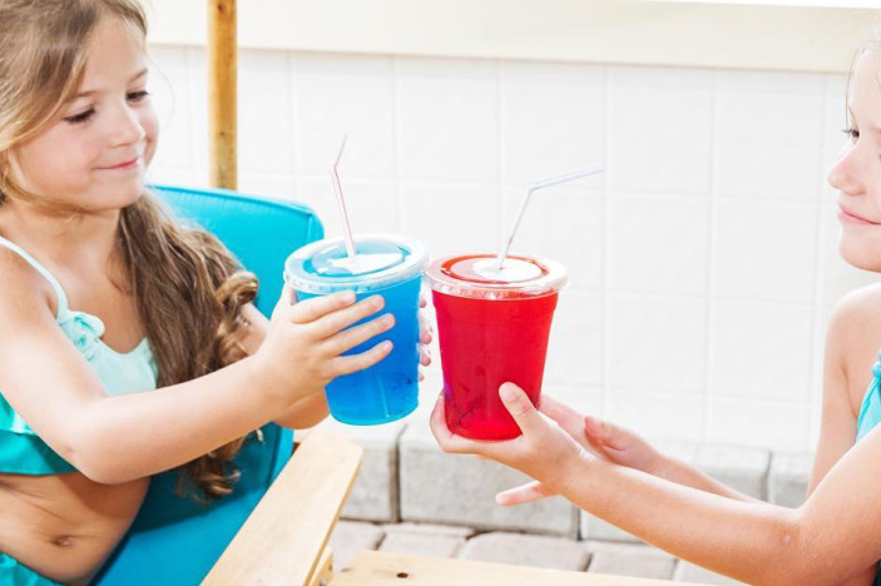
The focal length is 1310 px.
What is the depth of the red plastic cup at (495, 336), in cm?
125.9
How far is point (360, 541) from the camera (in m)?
2.94
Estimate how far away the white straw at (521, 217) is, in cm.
123.8
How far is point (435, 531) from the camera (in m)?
2.97
